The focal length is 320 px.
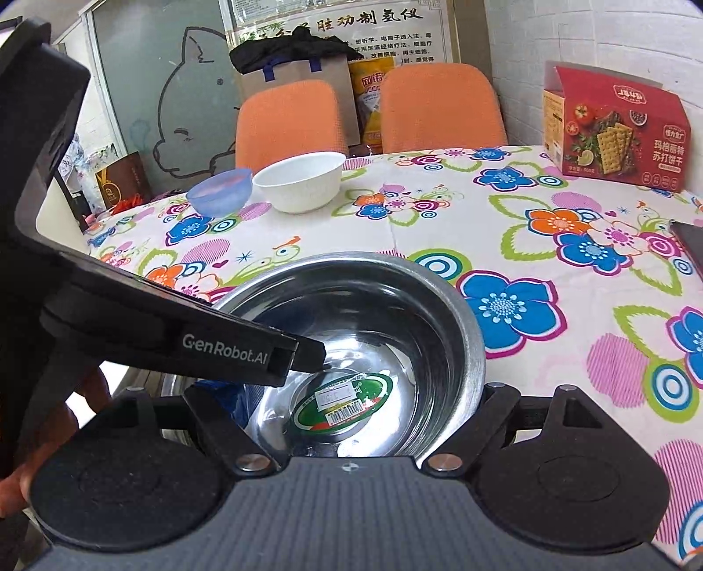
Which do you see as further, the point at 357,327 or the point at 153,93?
the point at 153,93

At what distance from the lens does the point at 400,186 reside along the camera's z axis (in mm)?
398

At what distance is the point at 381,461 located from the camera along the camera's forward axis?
0.057 m

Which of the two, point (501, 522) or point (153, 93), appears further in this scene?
point (153, 93)

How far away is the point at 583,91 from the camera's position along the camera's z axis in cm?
29.0

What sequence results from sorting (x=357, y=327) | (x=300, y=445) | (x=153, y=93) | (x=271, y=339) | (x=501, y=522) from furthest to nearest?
(x=153, y=93) → (x=357, y=327) → (x=300, y=445) → (x=271, y=339) → (x=501, y=522)

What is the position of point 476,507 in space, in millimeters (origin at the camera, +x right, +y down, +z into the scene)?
(21, 37, 42)

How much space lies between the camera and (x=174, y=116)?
4.374 feet

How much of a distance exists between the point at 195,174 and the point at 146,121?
1.444 feet

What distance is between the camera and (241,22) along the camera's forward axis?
101.6 centimetres

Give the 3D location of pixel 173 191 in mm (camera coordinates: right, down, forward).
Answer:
(-937, -502, 1495)

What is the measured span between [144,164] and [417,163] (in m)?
1.716

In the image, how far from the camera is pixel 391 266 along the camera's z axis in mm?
153

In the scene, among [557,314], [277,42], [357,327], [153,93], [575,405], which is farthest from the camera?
[153,93]

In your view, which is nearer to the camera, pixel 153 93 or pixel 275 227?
pixel 275 227

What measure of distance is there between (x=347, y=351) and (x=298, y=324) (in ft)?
0.101

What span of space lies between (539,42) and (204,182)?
0.950m

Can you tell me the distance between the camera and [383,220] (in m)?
0.331

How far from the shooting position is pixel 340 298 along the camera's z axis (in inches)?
6.64

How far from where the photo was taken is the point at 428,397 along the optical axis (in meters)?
0.130

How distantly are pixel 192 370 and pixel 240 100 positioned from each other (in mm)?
1581

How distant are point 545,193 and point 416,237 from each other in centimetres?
18.6

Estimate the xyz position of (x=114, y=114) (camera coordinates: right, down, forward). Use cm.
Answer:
(-133.7, -97.2, 129.2)
